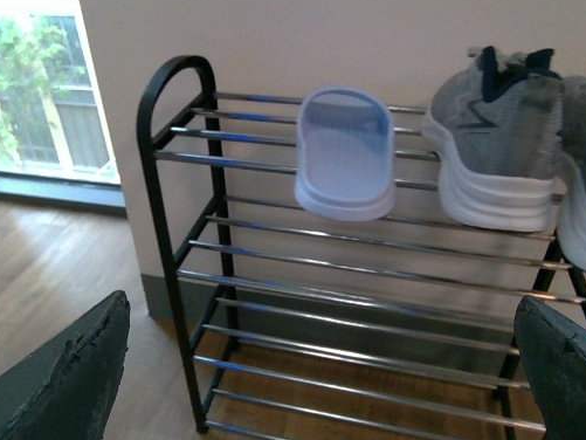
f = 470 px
What is the projected distance from the fingertips to the shoe at (493, 121) along the approach direction? Use cm. No need to be exact. Tell me briefly.
=> Around 24 cm forward.
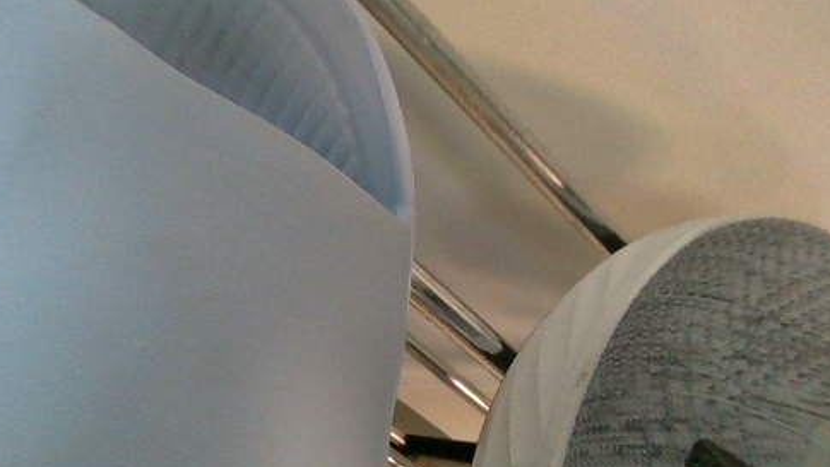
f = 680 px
What is the projected distance from the fingertips to the shoe at (726, 332) along the approach direction? Use cm. No need to be exact. Tell me briefly.
=> Around 6 cm forward.
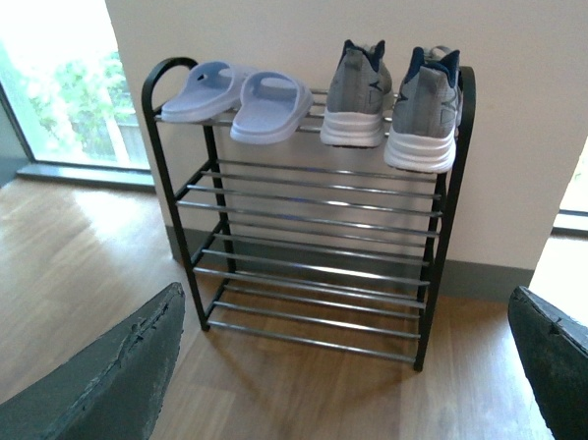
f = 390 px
What is the projected distance from the fingertips to the shoe at (359, 95) along the approach direction? Use cm. No need to be exact. Tell me briefly.
=> Around 42 cm forward.
